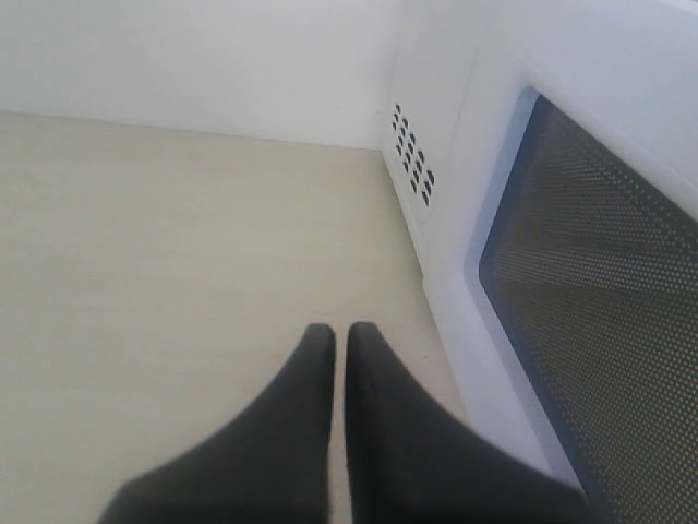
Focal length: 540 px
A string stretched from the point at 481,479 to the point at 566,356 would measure 223 millimetres.
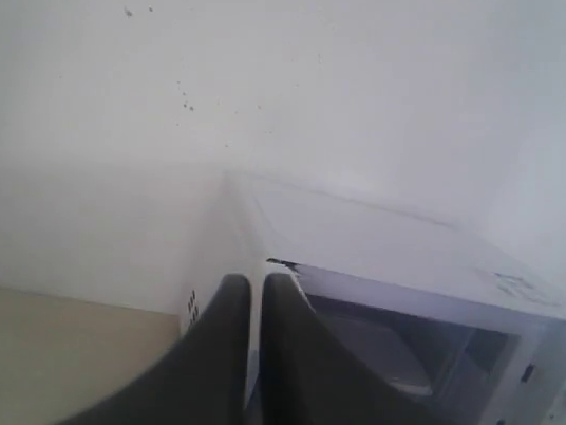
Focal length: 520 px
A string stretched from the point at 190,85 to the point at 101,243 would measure 251 millimetres.
